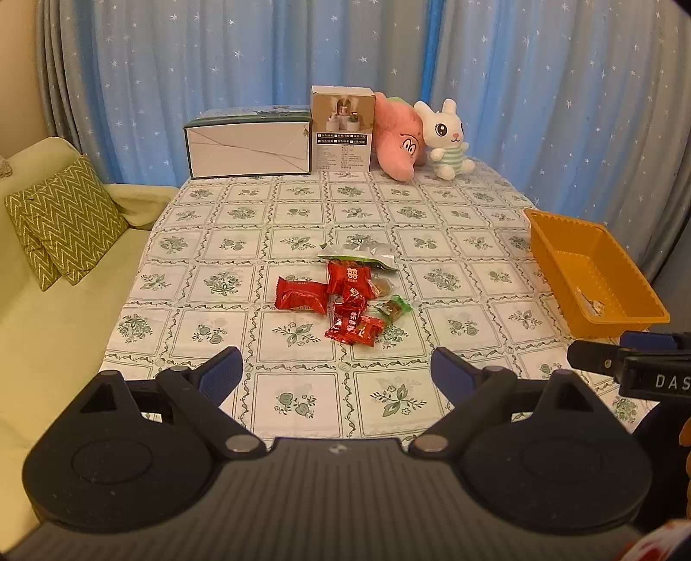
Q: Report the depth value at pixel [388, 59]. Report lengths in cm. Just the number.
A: 72.2
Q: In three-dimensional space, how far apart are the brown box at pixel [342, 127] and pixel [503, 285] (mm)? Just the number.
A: 453
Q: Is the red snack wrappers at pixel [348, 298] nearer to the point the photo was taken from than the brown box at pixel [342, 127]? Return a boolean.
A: True
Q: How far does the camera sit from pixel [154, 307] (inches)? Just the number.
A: 14.5
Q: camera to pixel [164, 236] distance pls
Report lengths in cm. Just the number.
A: 48.2
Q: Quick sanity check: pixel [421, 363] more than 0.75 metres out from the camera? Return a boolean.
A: False
